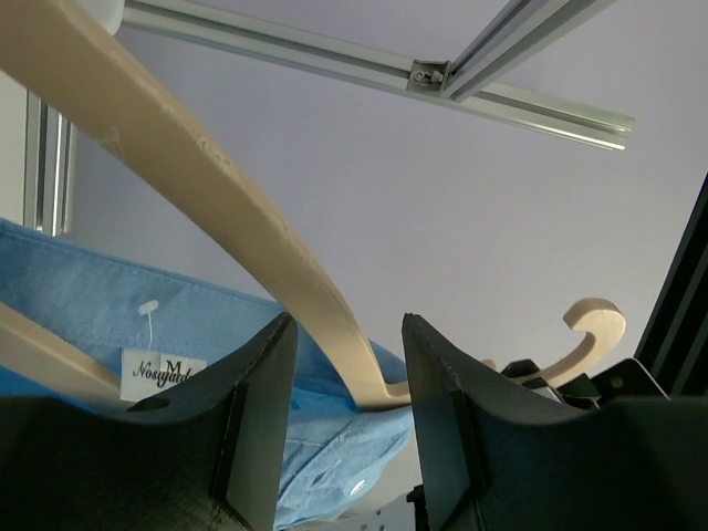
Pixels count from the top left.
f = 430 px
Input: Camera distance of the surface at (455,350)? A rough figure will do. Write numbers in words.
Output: Eleven centimetres
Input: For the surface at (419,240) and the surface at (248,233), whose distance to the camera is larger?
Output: The surface at (419,240)
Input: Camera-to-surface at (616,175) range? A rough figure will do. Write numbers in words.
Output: Sixty-four centimetres
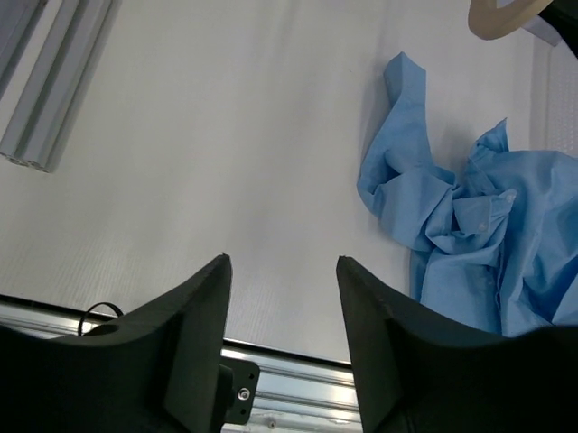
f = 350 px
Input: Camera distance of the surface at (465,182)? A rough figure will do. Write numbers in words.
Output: Fifty-one centimetres
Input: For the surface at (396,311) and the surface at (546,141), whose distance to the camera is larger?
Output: The surface at (546,141)
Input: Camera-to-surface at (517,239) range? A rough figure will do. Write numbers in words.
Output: Forty-five centimetres
